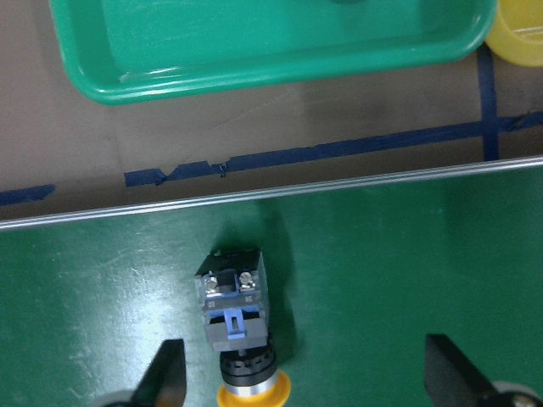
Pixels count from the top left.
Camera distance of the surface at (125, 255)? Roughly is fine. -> 21 cm
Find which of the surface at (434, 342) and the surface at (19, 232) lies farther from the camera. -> The surface at (19, 232)
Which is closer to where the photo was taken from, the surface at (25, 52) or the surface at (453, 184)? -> The surface at (453, 184)
